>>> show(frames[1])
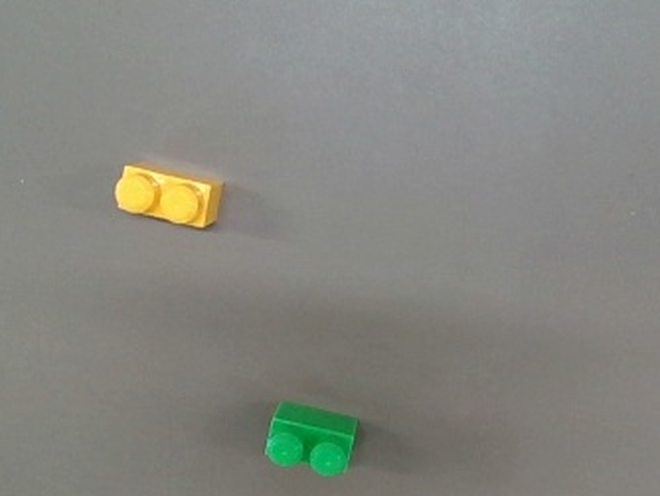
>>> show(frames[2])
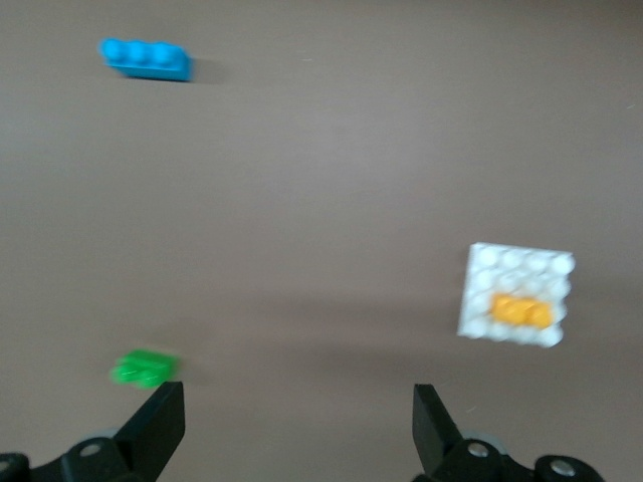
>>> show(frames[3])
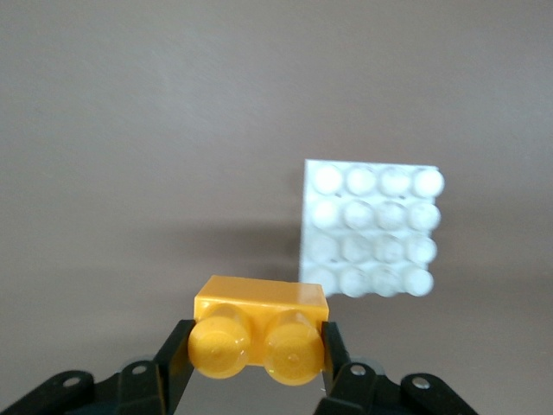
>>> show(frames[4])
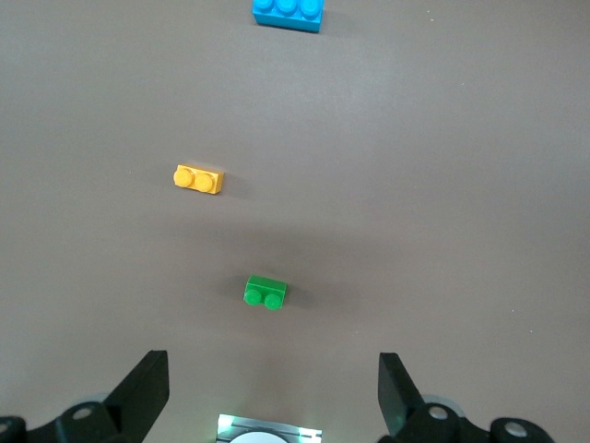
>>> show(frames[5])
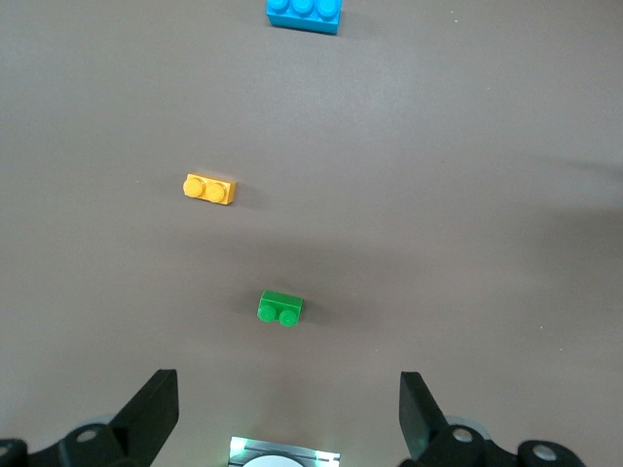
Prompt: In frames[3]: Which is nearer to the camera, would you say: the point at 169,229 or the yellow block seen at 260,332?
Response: The yellow block seen at 260,332

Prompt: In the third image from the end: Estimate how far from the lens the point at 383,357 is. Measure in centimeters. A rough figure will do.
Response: Approximately 35 cm

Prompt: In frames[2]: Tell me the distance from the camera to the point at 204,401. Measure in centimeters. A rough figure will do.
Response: Approximately 57 cm

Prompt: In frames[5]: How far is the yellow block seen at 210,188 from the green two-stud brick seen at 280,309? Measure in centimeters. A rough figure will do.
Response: Approximately 20 cm

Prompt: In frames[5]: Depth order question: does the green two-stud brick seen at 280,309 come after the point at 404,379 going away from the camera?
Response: Yes

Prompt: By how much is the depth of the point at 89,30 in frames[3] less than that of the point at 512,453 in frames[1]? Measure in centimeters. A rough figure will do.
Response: 32 cm

